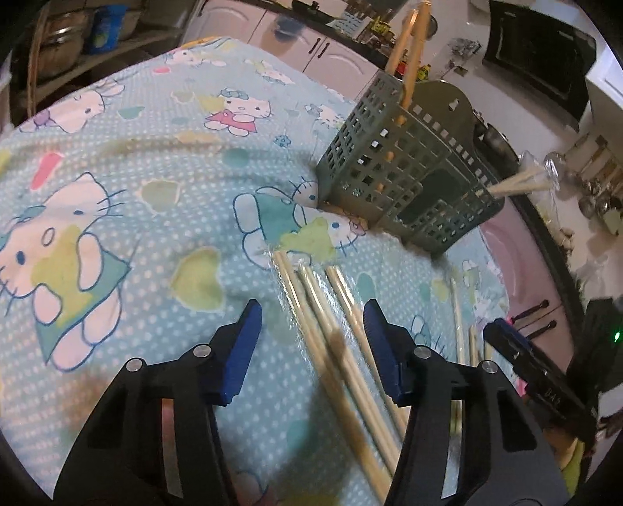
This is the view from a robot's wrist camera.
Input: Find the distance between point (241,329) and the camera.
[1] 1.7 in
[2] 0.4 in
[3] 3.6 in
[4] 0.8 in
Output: 3
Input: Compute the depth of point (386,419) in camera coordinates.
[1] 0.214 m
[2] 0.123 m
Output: 2
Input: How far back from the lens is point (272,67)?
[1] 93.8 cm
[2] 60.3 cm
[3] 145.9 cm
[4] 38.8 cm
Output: 4
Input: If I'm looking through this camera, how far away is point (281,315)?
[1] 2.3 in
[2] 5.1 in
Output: 2
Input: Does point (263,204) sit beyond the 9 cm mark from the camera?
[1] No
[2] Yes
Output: 2
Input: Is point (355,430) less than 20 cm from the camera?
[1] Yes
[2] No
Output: 1
